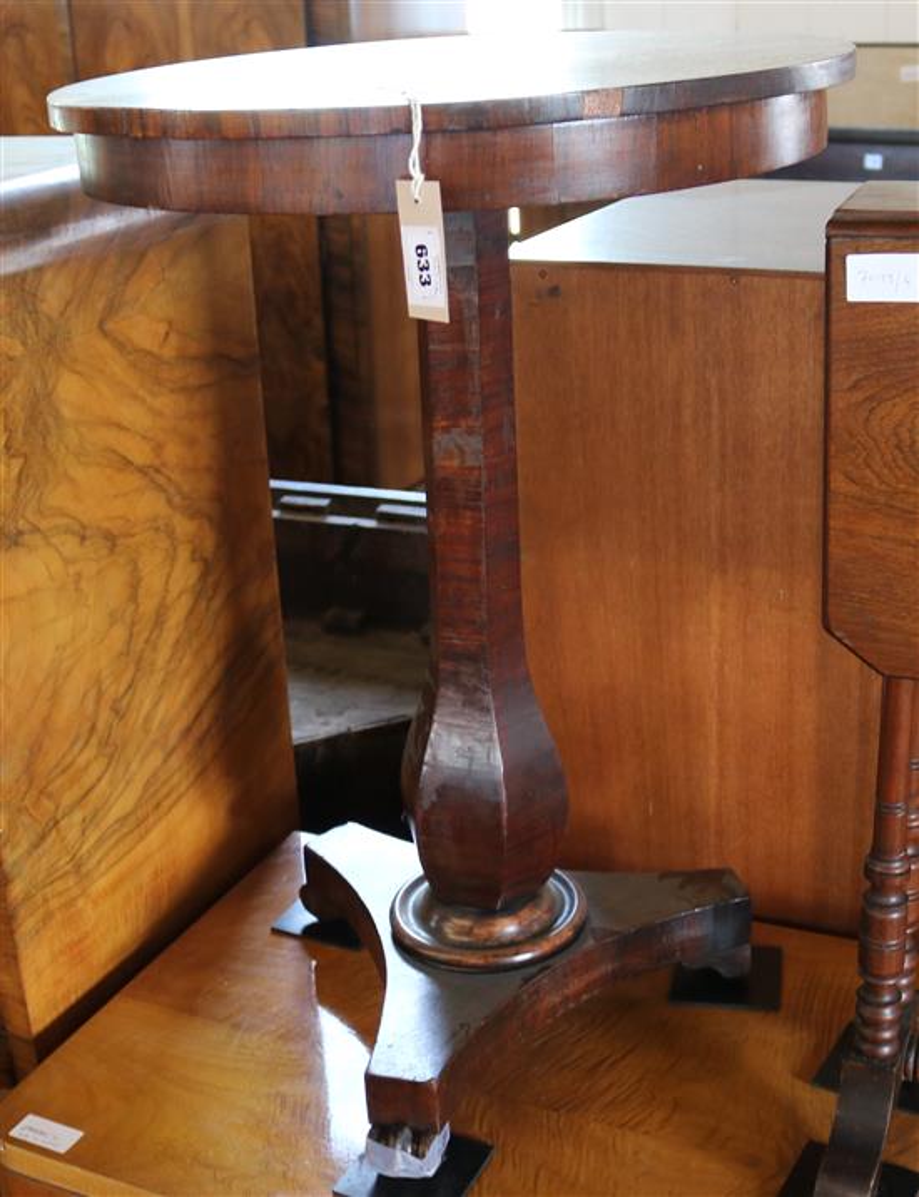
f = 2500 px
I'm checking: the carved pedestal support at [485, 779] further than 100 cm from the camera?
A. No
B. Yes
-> B
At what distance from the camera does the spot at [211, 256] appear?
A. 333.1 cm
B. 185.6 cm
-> B
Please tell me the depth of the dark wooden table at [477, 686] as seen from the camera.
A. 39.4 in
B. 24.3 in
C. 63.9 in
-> C
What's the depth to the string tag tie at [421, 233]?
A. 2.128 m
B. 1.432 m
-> B
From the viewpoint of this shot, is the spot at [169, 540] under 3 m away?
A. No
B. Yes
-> B
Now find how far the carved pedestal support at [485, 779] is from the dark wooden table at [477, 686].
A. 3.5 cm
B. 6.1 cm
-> B
